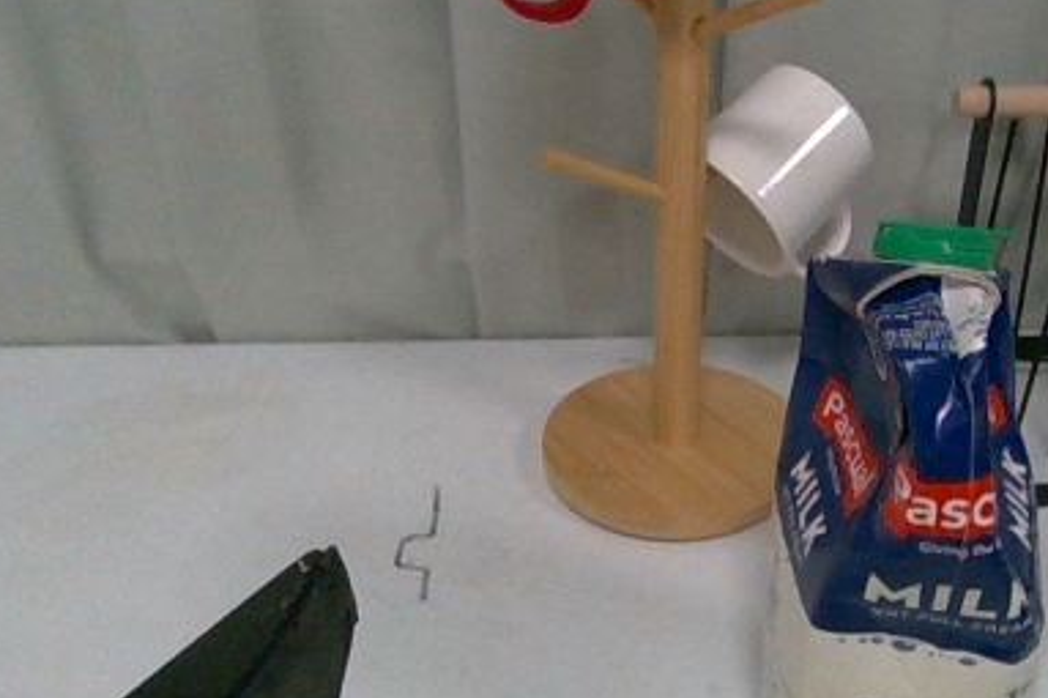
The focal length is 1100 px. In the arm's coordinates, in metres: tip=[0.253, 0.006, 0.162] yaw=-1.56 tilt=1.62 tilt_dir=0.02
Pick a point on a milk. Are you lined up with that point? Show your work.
Milk: pixel (904, 603)
Where the gripper would land, going straight down: below the image
Error right in the image ≈ 0.051 m
Error up in the image ≈ 0.130 m
Image right, in the arm's axes = (cos(yaw), sin(yaw)) = (cos(-1.56), sin(-1.56)) = (0.011, -1.000)
Image up, in the arm's axes = (-sin(yaw), cos(yaw)) = (1.000, 0.011)
Move = error right * image right + error up * image up = 0.051 * (0.011, -1.000) + 0.130 * (1.000, 0.011) = (0.131, -0.050) m
Goal = tip + move = (0.253, 0.006) + (0.131, -0.050) = (0.384, -0.044) m
Length of the move = sqrt(0.131^2 + (-0.050)^2) = 0.140 m
Lined up (within 0.02 m)? 0.140 >= 0.02, so no
